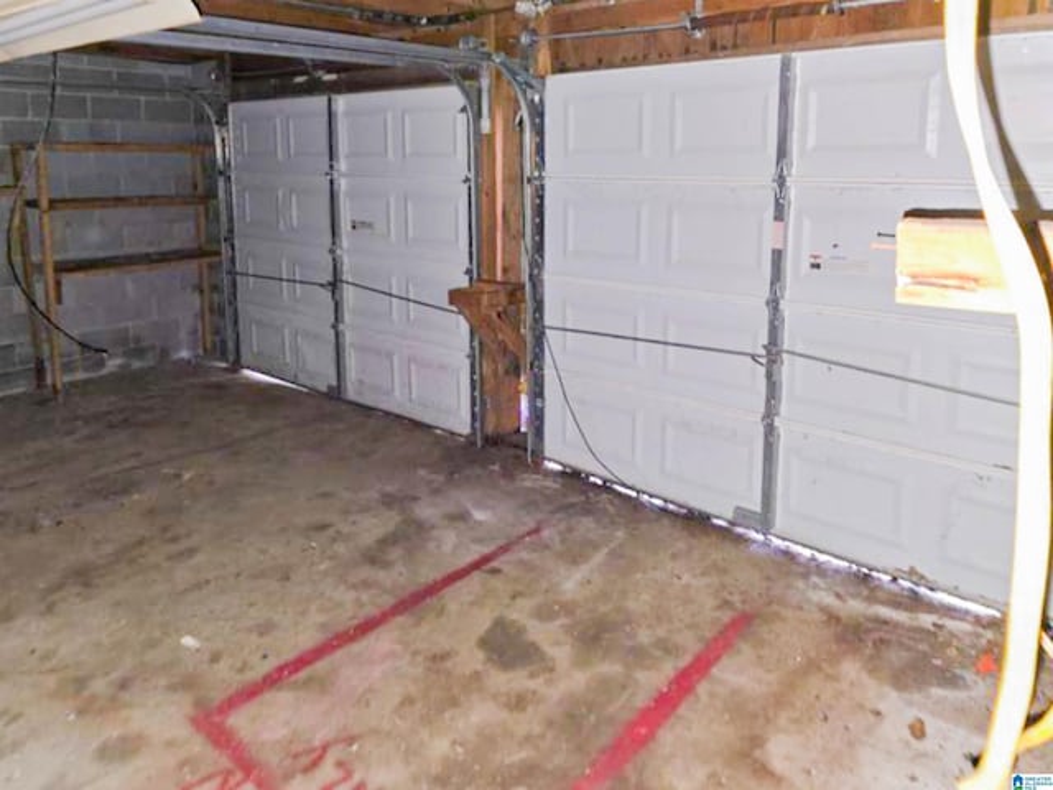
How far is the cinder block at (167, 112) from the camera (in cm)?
699.6
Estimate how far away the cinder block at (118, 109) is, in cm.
670.3
